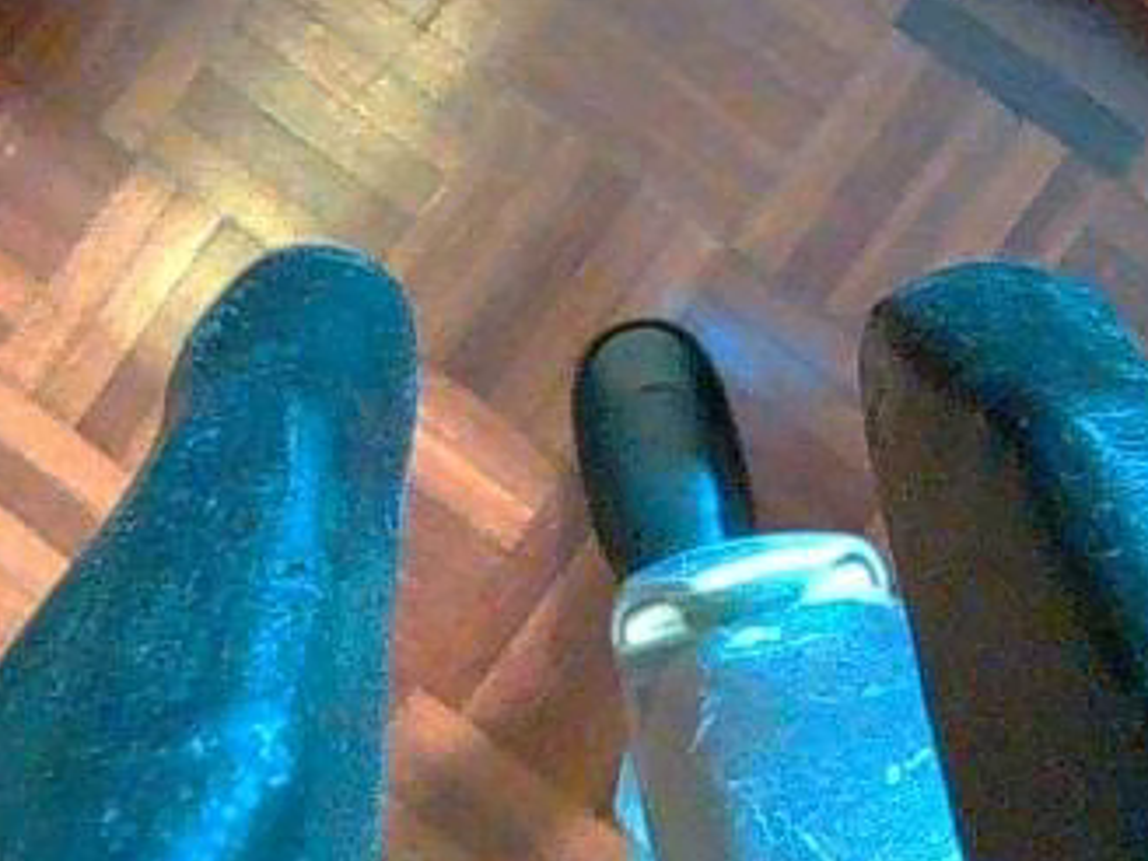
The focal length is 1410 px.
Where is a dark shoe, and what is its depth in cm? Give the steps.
Position in the image: (656, 439)
Endpoints: (578, 464), (729, 418)
Apparent span = √((729 - 578)² + (464 - 418)²) = 158 px
Real span ≈ 7.2 cm
Distance = focal length × real span / apparent span = 1410 × 7.2 / 158 = 64.3 cm
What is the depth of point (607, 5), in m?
0.663
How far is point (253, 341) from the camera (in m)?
0.084
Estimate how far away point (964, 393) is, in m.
0.082
